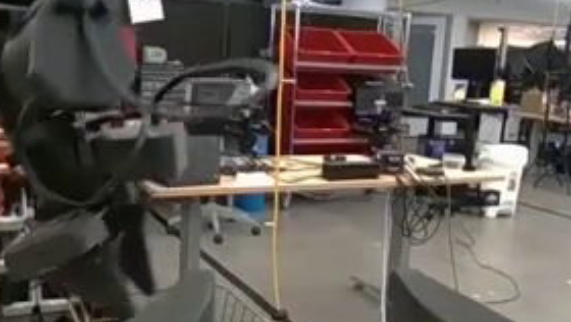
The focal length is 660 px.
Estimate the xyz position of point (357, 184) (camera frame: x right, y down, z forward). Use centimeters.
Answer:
(29.4, 10.0, 277.8)

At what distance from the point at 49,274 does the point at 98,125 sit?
104 mm

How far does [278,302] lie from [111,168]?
3.092 m

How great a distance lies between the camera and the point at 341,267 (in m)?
4.065

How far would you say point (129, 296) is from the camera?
0.433 metres

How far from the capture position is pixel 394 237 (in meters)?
3.229

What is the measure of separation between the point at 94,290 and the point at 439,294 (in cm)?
36.5

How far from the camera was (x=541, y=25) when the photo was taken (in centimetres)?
608.8

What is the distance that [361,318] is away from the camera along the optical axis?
130.14 inches

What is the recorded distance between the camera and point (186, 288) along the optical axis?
94mm

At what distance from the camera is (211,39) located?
5.306 meters

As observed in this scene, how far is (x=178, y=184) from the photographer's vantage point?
2.481m

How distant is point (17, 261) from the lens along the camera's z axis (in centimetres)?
38.7

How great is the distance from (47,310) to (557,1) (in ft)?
17.359

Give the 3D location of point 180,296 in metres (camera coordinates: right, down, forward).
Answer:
(-0.015, 0.019, 0.091)

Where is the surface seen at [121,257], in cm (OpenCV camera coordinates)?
(-10.7, 6.3, 42.1)
